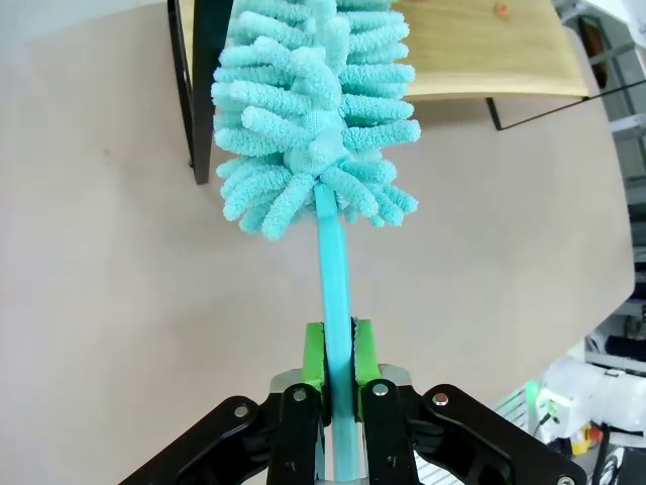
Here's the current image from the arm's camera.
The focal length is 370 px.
the point at (x=609, y=266) further from lens than the point at (x=44, y=254)
True or false?
True
How far away from the viewer does the point at (x=125, y=14) sit?
Close to 0.306 m.
Give me the depth of the point at (x=479, y=288).
0.445 m from the camera.
What's the camera depth reading for the point at (x=262, y=444)?
The depth is 0.097 m.
What's the depth of the point at (x=322, y=177) in this frame?
Roughly 0.109 m from the viewpoint.
Tell me the distance between the point at (x=322, y=177) and the point at (x=479, y=288).
Roughly 0.399 m in a straight line.
How far does the camera sit from the point at (x=204, y=401)?
Roughly 0.333 m from the viewpoint.
